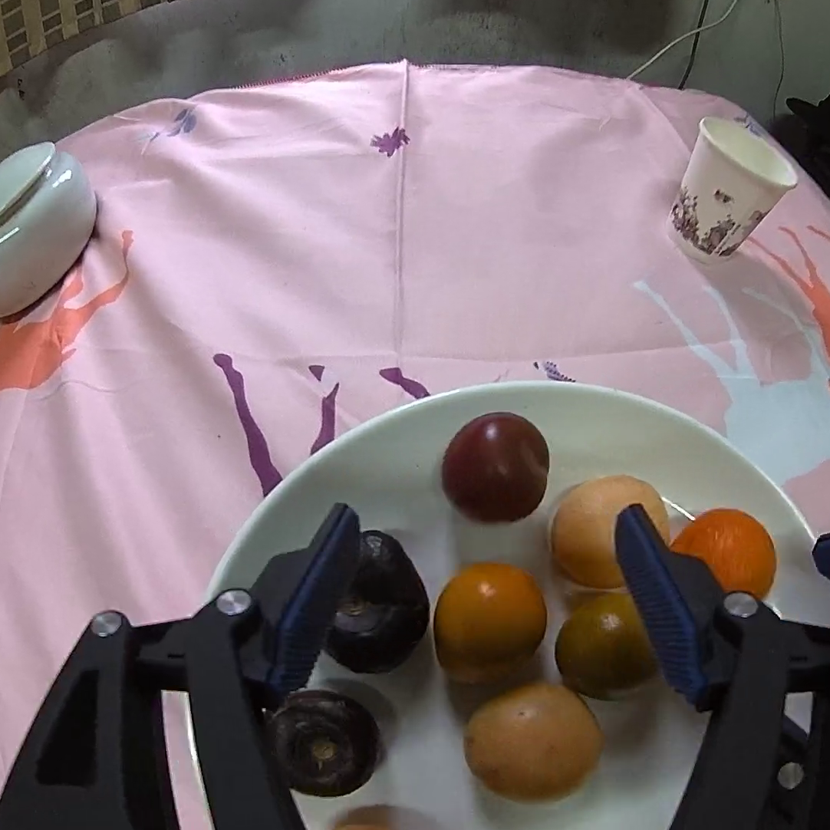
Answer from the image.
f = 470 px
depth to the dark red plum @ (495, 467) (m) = 0.158
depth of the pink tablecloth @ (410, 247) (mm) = 266
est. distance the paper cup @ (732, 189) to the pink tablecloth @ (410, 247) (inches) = 7.8
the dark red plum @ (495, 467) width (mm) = 39
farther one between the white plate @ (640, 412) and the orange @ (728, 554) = white plate
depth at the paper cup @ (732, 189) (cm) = 23.8
